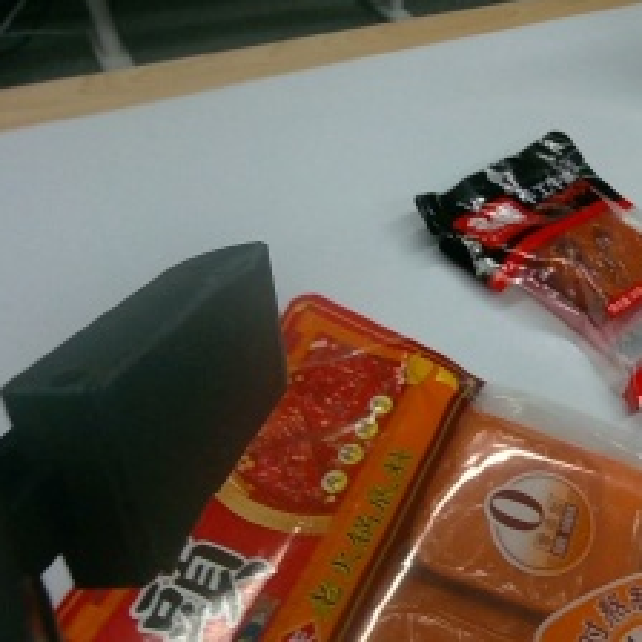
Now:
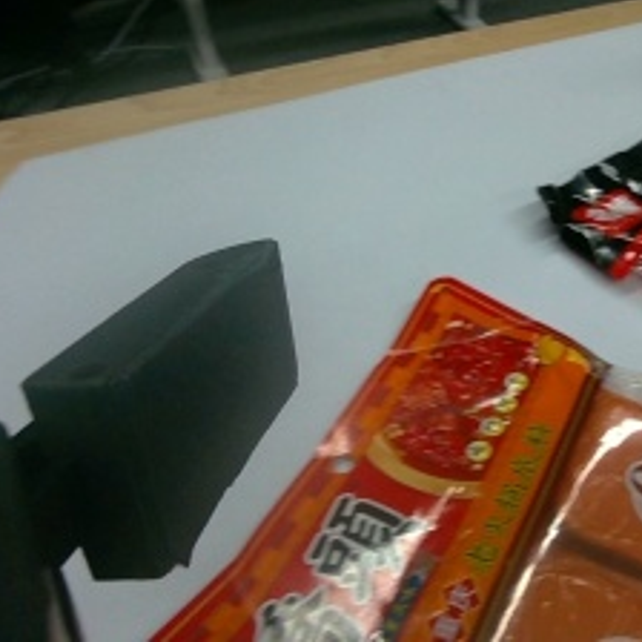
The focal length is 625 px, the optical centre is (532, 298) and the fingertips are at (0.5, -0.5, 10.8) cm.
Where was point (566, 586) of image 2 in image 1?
[413, 625]
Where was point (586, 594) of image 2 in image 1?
[434, 633]
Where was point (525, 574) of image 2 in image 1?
[372, 615]
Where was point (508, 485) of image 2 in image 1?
[361, 518]
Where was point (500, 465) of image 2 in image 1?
[355, 497]
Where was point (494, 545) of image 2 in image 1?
[340, 586]
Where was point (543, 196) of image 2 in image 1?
[421, 205]
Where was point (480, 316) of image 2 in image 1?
[345, 335]
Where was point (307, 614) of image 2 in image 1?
out of view
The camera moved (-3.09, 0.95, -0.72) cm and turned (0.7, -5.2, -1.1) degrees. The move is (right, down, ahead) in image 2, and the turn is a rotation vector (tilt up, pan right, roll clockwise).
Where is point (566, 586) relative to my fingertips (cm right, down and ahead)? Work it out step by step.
In image 1: (413, 625)
Lens distortion: small
Without the rotation = (413, 625) rotated by (-0.7, 5.2, 1.1) degrees = (464, 629)
Shift in x = 464 - 566 = -102 px
Pixels from centre = 464 - 532 = -68 px
Depth = (focal length · move right - pixels from centre · move ahead) / shift = (625 · (-3.09) - (-68) · (-0.72)) / (-102) = (-1931.25 - 48.96) / (-102) = -1980.21 / (-102) = 19.4 cm
Right of the camera = (x - centre x) · depth / focal length = (566 - 532) · 19.4 / 625 = 1.1 cm
Down from the camera = (y - centre y) · depth / focal length = (586 - 298) · 19.4 / 625 = 8.9 cm
Offset = (right, down, depth) - fingertips = (1.1, 8.9, 19.4) - (0.5, -0.5, 10.8) = (0.6, 9.4, 8.6) cm
If I closed now, would that point be between the fingertips? no
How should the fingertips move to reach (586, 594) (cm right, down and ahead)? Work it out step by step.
In image 1: (434, 633)
Lens distortion: small
Without the rotation = (434, 633) rotated by (-0.7, 5.2, 1.1) degrees = (485, 638)
Shift in x = 485 - 586 = -101 px
Pixels from centre = 485 - 532 = -47 px
Depth = (focal length · move right - pixels from centre · move ahead) / shift = (625 · (-3.09) - (-47) · (-0.72)) / (-101) = (-1931.25 - 33.84) / (-101) = -1965.09 / (-101) = 19.5 cm
Right of the camera = (x - centre x) · depth / focal length = (586 - 532) · 19.5 / 625 = 1.7 cm
Down from the camera = (y - centre y) · depth / focal length = (594 - 298) · 19.5 / 625 = 9.2 cm
Offset = (right, down, depth) - fingertips = (1.7, 9.2, 19.5) - (0.5, -0.5, 10.8) = (1.2, 9.7, 8.7) cm
If I closed now, would that point be between the fingertips? no
